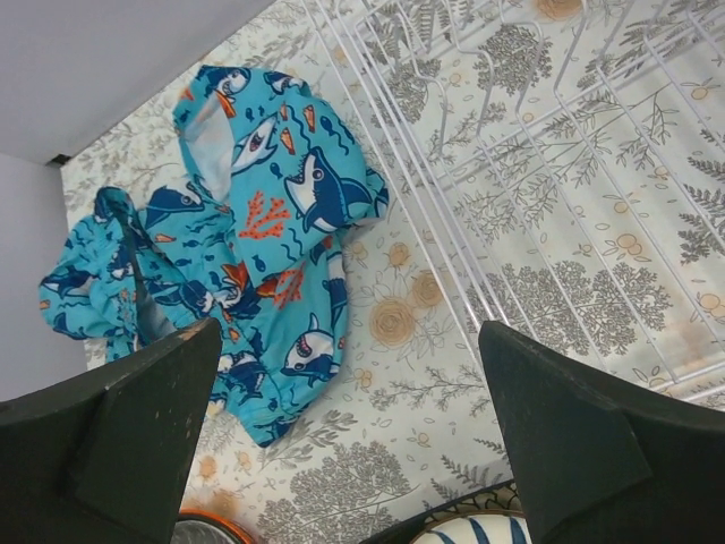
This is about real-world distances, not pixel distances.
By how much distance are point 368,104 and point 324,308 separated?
191 mm

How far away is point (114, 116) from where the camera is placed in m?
0.566

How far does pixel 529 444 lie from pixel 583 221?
0.252 metres

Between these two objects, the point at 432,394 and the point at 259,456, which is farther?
the point at 259,456

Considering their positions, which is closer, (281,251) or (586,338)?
(586,338)

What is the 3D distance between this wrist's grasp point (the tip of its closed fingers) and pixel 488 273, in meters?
0.216

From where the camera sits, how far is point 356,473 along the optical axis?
360 mm

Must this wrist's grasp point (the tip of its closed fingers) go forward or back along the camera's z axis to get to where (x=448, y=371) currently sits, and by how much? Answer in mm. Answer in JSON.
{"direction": "forward", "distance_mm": 191}

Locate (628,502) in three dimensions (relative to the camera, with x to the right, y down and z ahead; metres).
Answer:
(0.044, 0.036, 0.070)

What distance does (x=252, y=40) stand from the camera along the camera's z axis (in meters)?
0.479

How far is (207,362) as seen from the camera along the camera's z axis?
139 millimetres

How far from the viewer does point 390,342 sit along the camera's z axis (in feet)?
1.192

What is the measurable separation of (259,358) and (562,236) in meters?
0.254

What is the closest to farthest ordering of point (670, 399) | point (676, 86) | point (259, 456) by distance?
point (670, 399) → point (676, 86) → point (259, 456)

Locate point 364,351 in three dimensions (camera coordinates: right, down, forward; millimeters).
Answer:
(9, 63, 372)

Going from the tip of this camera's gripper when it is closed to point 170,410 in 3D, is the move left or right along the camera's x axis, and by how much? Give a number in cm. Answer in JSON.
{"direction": "left", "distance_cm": 4.4}

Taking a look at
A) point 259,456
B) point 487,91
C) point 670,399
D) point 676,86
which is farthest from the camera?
point 259,456

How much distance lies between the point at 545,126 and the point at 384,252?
157 mm

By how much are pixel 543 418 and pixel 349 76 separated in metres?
0.390

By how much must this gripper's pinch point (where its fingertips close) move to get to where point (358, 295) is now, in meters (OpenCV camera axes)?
(0.006, -0.002, 0.232)

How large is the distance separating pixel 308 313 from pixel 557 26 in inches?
11.73

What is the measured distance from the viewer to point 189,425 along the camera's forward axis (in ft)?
0.406

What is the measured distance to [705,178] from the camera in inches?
11.25

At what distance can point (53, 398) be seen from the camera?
0.263 ft

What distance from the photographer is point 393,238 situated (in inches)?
14.76

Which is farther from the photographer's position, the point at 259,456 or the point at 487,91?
the point at 259,456

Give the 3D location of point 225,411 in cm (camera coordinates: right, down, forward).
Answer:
(-12.3, 13.0, 42.5)
